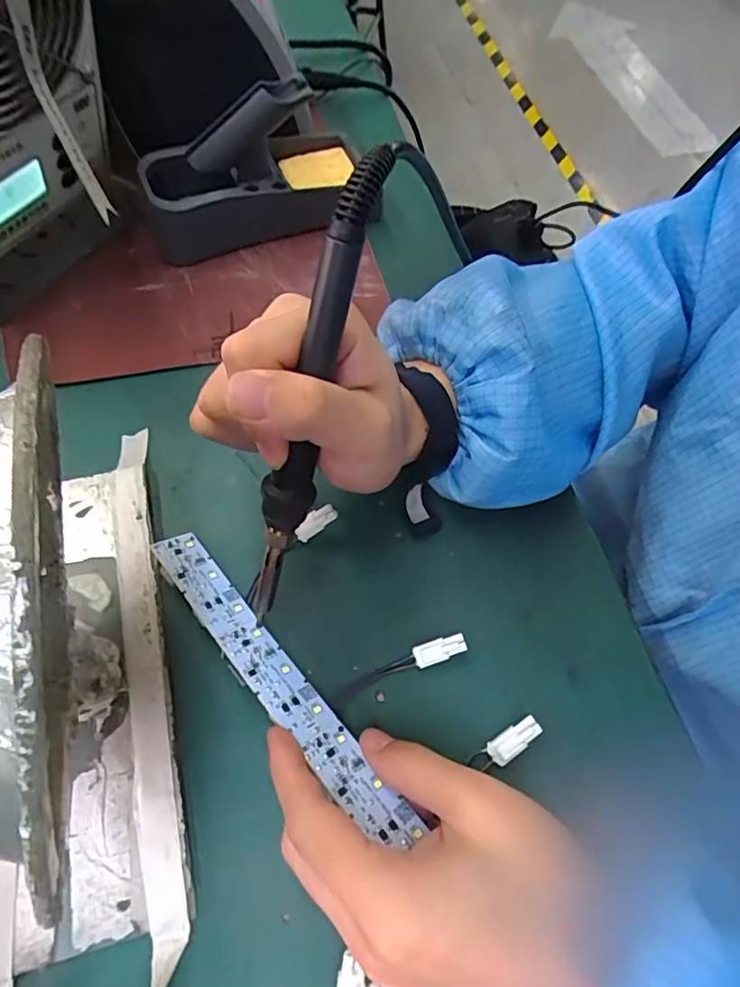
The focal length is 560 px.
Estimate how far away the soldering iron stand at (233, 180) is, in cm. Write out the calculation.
Edge pixels: (160, 253), (340, 136)
Actual span across the view ≈ 15.3 cm
Span in the image = √((340 − 160)² + (253 − 136)²) = 215 px
Distance = focal length × actual span ÷ span in the image = 560 × 15.3 ÷ 215 = 39.9 cm
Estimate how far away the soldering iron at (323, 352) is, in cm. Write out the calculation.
Edge pixels: (373, 149), (258, 622)
Actual span across the view ≈ 18.9 cm
Span in the image = √((373 − 258)² + (622 − 149)²) = 487 px
Distance = focal length × actual span ÷ span in the image = 560 × 18.9 ÷ 487 = 21.7 cm
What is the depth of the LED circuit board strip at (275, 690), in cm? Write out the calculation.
Edge pixels: (162, 540), (409, 848)
Actual span across the view ≈ 18.3 cm
Span in the image = √((409 − 162)² + (848 − 540)²) = 395 px
Distance = focal length × actual span ÷ span in the image = 560 × 18.3 ÷ 395 = 25.9 cm
